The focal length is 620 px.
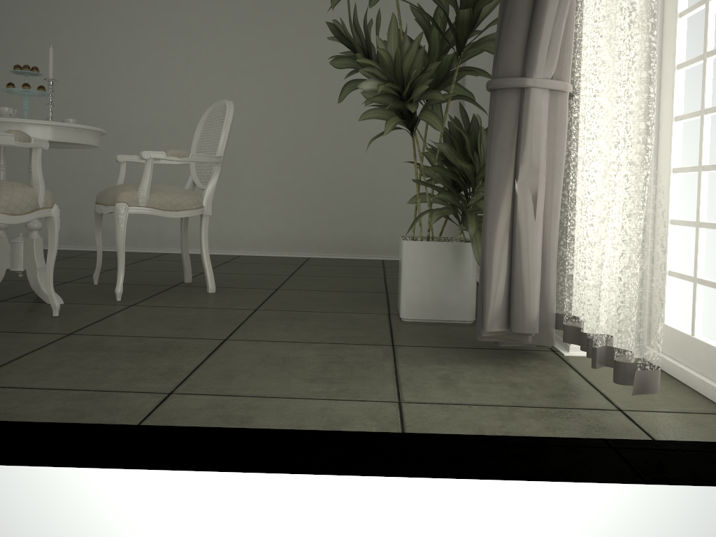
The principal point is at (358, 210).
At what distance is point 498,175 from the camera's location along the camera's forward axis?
6.66 feet

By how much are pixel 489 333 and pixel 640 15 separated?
1.06m

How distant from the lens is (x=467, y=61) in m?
5.00

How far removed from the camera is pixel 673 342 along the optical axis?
198 cm

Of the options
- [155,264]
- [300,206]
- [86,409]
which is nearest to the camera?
[86,409]

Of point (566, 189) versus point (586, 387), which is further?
point (566, 189)

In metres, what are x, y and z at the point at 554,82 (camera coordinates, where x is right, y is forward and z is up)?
(0.64, 2.01, 0.41)

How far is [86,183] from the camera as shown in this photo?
17.3ft

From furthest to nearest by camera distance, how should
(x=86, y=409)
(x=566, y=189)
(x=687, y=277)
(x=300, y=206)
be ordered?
(x=300, y=206) > (x=566, y=189) > (x=687, y=277) > (x=86, y=409)

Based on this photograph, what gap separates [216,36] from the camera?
5.22 metres

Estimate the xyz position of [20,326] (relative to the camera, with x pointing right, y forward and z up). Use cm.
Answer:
(-131, 239, -45)

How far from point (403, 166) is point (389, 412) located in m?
3.75

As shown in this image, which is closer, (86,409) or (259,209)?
(86,409)

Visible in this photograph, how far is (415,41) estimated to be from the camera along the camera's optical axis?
98.9 inches

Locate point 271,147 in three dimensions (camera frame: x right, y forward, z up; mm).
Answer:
(-731, 5227, 533)

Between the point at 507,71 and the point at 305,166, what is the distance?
132 inches

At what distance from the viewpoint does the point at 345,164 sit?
5.21 meters

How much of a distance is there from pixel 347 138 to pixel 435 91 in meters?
2.70

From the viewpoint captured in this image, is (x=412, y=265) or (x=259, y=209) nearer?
(x=412, y=265)

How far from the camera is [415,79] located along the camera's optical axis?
99.0 inches

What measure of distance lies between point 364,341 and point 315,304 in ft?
2.52

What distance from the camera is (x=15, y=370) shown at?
183 centimetres

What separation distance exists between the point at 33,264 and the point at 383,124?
3046 millimetres
